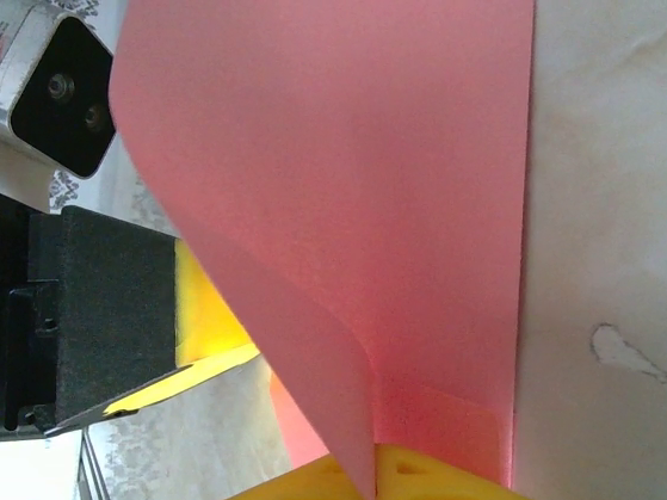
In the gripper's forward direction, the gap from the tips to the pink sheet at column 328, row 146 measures 4.1 centimeters.
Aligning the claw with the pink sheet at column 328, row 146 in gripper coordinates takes 1.0 centimeters left and 5.6 centimeters up.
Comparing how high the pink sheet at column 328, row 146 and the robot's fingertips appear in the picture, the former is higher.
